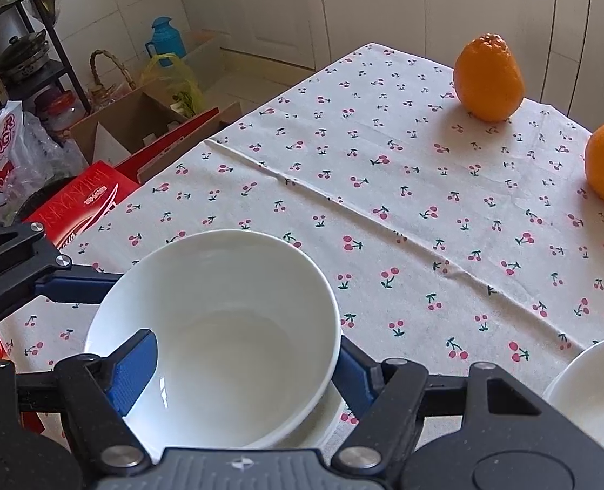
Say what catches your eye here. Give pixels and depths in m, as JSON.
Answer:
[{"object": "top white bowl", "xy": [213, 336], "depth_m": 0.171}]

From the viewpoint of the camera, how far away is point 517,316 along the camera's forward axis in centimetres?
25.4

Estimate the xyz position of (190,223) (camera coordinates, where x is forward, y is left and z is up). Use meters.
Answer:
(0.342, 0.096, 0.019)

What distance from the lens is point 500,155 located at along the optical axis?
36.1 centimetres

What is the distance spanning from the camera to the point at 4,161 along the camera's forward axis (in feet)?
3.027

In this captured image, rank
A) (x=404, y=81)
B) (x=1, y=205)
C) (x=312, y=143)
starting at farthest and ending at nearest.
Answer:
(x=1, y=205)
(x=404, y=81)
(x=312, y=143)

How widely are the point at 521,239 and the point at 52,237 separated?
0.642m

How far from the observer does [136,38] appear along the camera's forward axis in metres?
1.540

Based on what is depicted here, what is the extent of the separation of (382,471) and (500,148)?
390mm

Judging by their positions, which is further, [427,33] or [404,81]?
[427,33]

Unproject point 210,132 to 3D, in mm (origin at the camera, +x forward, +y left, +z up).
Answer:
(827, 192, 243)

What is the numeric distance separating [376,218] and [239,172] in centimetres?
13.8

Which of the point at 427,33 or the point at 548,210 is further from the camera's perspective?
the point at 427,33

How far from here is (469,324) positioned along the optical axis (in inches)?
10.08

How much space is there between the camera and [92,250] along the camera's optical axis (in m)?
0.335

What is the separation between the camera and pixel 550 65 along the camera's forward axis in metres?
0.807

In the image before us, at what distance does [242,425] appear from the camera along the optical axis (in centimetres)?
14.7
